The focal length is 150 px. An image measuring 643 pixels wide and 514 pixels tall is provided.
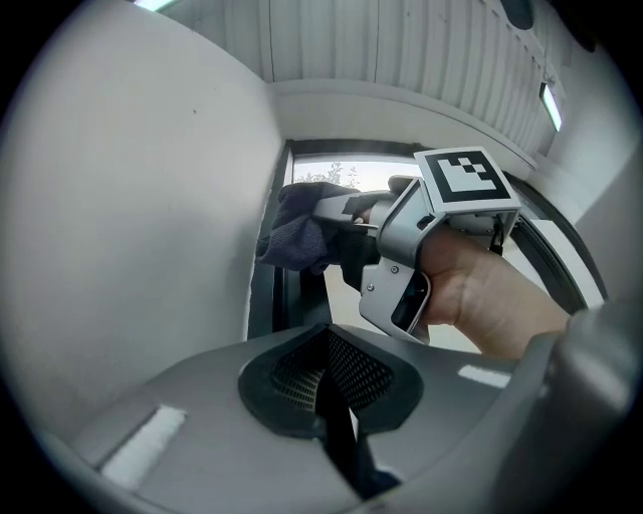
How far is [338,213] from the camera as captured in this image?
0.151m

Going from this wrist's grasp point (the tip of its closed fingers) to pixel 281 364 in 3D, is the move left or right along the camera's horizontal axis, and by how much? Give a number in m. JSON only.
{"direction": "left", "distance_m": 0.028}

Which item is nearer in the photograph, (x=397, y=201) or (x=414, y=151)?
(x=397, y=201)

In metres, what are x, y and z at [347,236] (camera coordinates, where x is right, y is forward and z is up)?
(0.025, 0.161, 0.019)

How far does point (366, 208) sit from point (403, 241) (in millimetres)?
58

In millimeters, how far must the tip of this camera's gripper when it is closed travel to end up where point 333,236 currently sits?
95

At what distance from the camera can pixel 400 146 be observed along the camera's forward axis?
883 mm

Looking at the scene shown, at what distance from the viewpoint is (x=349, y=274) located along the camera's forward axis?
0.162 m

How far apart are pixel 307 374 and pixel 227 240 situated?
0.507ft

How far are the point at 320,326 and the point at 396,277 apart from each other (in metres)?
0.065

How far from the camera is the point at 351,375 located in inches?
2.97

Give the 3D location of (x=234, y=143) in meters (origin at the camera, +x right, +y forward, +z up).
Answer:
(-0.130, 0.172, 0.162)

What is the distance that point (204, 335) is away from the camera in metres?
0.092

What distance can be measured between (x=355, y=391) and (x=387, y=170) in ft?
3.520

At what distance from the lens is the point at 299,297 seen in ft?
0.564

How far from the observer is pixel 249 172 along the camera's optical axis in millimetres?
231

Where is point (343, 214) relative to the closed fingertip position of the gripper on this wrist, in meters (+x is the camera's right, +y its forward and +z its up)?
(0.011, 0.036, 0.093)

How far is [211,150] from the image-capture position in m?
0.122

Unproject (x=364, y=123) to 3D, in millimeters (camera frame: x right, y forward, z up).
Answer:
(262, 792, 852)

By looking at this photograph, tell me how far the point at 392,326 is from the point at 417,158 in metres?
0.133

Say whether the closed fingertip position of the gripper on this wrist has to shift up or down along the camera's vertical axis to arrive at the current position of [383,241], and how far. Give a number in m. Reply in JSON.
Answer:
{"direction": "up", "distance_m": 0.062}

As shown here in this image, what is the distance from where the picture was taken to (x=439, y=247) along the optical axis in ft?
0.315

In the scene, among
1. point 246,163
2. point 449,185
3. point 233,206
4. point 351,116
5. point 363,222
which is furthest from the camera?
point 351,116

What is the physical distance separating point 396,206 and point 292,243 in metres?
0.103

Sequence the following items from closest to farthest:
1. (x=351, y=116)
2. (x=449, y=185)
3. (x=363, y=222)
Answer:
(x=449, y=185) < (x=363, y=222) < (x=351, y=116)

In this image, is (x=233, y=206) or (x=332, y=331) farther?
(x=233, y=206)

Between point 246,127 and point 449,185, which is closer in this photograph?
point 449,185
